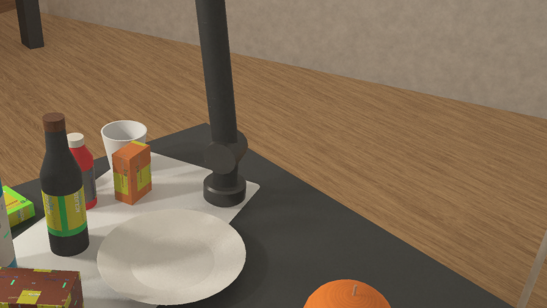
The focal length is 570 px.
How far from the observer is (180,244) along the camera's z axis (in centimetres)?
94.1

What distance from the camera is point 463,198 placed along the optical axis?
2.70 metres

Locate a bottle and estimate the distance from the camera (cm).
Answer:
[62, 191], 84.0 cm

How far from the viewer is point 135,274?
0.87 metres

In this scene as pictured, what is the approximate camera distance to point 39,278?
74.4 centimetres

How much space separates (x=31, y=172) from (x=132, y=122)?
67.32 inches

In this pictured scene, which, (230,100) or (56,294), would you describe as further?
(230,100)

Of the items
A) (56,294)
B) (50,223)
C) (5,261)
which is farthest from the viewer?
(50,223)

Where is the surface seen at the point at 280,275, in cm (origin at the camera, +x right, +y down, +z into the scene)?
(1.1, 19.2, 89.9)

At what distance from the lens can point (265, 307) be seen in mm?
838

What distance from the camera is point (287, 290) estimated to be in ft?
2.86

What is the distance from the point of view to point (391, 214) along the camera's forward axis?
254.6 centimetres

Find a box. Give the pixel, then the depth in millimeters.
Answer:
(132, 172), 1000 millimeters

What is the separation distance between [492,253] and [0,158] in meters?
2.26

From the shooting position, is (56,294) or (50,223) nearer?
(56,294)

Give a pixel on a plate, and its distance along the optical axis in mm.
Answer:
[171,256], 912 mm

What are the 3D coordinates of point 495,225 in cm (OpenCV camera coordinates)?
(98.6, 31.6, 253.2)

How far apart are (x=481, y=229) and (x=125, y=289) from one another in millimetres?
2024

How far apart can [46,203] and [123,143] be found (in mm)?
236

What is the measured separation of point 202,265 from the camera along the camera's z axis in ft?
2.95
